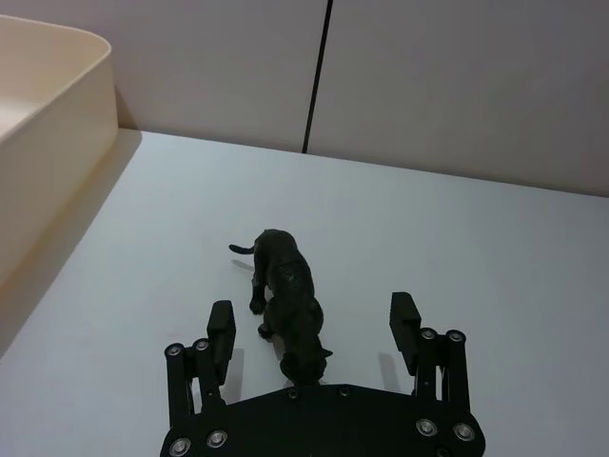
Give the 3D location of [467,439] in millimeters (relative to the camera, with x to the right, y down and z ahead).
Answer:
(44, 56, 99)

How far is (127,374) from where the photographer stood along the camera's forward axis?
19.1 cm

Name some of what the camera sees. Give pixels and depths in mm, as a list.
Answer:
- black toy panther [286, 290]: 175 mm

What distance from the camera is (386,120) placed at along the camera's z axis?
13.81 inches

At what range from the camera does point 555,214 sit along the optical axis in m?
0.360

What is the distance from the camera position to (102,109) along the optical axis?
0.901 ft

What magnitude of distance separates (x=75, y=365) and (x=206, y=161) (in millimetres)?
196

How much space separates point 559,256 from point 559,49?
17.0cm

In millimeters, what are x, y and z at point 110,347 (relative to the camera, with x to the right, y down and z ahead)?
(-104, 64, 200)

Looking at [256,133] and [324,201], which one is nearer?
[324,201]

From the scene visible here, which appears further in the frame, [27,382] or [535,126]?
[535,126]

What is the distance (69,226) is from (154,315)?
95 mm

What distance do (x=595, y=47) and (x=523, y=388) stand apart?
0.271m

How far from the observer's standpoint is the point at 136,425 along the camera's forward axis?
0.176m

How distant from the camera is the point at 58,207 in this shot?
9.45 inches

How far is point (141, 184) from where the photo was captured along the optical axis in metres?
0.296

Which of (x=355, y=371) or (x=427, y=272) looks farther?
(x=427, y=272)

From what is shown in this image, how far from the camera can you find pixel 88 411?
176mm
